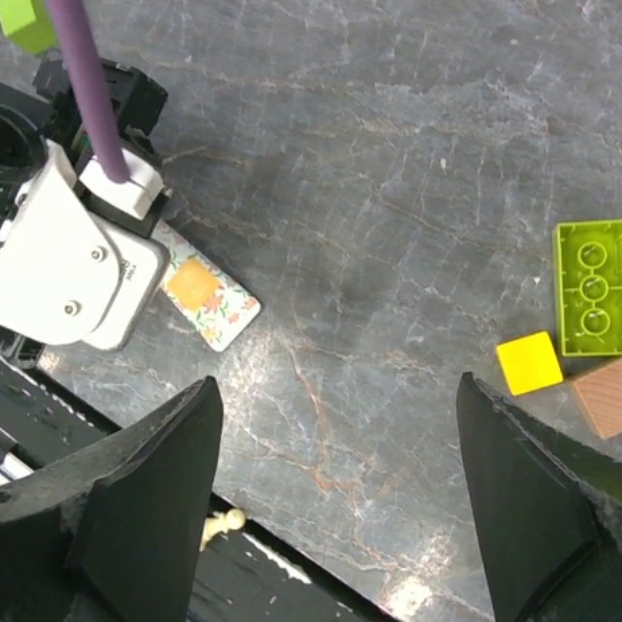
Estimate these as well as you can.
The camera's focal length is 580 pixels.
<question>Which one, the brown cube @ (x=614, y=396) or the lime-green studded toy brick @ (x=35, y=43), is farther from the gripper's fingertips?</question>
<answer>The lime-green studded toy brick.</answer>
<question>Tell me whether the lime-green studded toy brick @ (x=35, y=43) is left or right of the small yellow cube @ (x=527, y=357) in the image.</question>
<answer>Left.</answer>
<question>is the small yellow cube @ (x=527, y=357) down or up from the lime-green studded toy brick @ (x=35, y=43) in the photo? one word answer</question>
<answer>Down.</answer>
